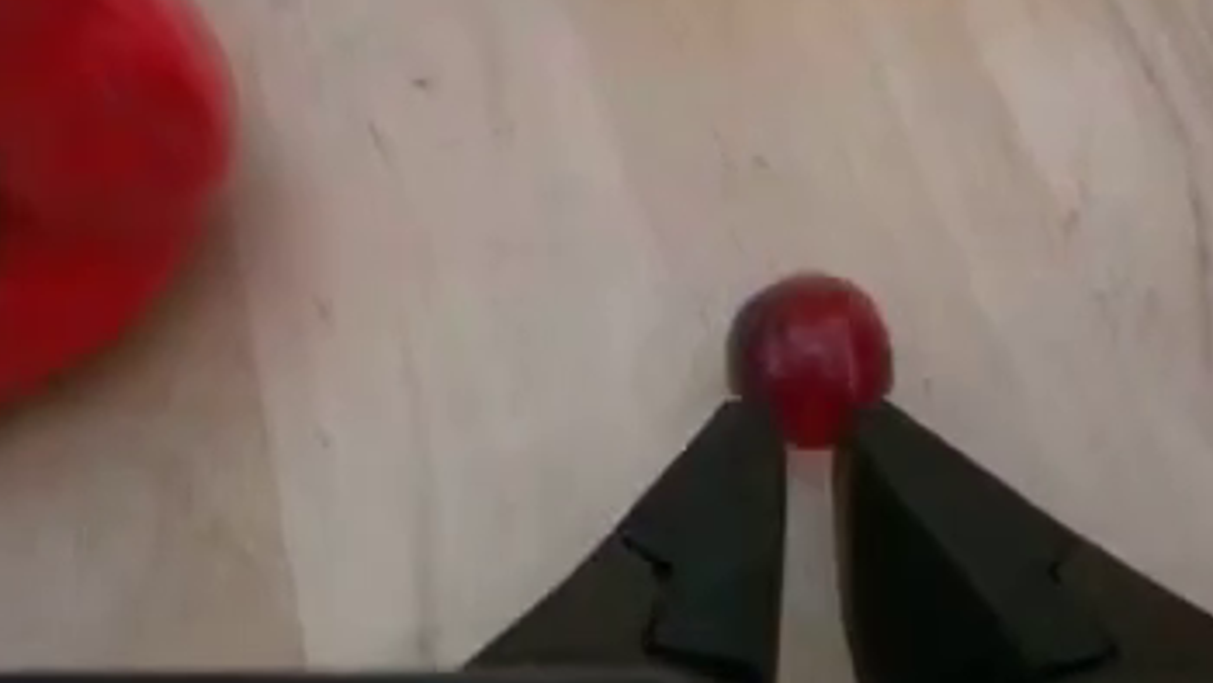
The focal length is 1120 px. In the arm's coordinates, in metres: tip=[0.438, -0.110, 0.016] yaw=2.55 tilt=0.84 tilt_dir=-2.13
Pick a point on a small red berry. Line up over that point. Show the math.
Small red berry: at (812, 355)
Spot straight below the gripper: (800, 465)
Gap right in the picture ≈ 0.001 m
Gap up in the picture ≈ 0.008 m
Picture right, in the arm's axes = (cos(yaw), sin(yaw)) = (cos(2.55), sin(2.55)) = (-0.830, 0.558)
Picture up, in the arm's axes = (-sin(yaw), cos(yaw)) = (-0.558, -0.830)
Move = gap right × picture right + gap up × picture up = 0.001 × (-0.830, 0.558) + 0.008 × (-0.558, -0.830) = (-0.005, -0.006) m
Goal = tip + move = (0.438, -0.110) + (-0.005, -0.006) = (0.433, -0.116) m
Distance to move = √((-0.005)² + (-0.006)²) = 0.008 m
Lined up before moving (within 0.02 m)? 0.008 < 0.02, so yes
